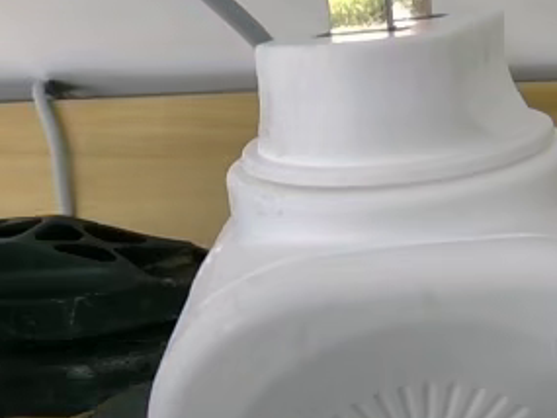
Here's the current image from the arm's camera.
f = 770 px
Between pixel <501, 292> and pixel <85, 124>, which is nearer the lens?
Pixel <501, 292>.
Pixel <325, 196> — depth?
Approximately 7.3 centimetres.
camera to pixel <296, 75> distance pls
Approximately 7.5 centimetres.
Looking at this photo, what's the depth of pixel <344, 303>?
Approximately 6.8 centimetres.
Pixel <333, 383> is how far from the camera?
Approximately 7.0 centimetres.
